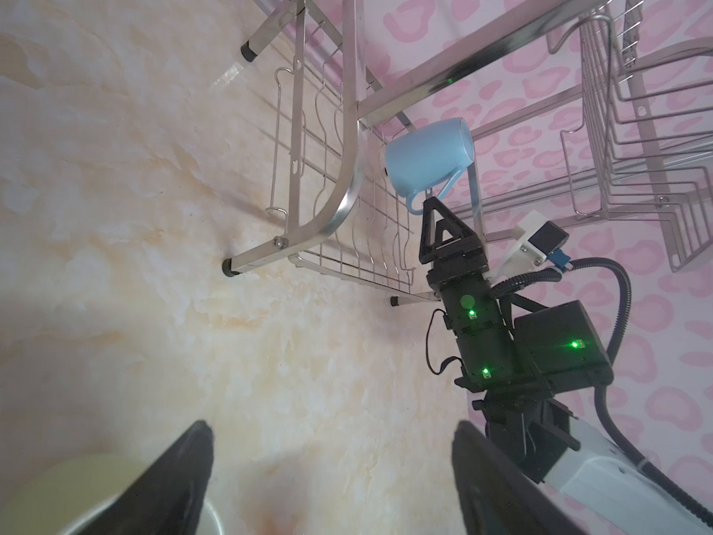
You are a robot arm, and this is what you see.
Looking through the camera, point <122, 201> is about 202 millimetres away.
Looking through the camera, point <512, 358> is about 321 millimetres away.
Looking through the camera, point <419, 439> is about 521 millimetres away.
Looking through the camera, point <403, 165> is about 428 millimetres away.
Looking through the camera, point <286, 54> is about 377 millimetres away.
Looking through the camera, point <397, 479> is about 448 millimetres away.
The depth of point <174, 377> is 215 millimetres.
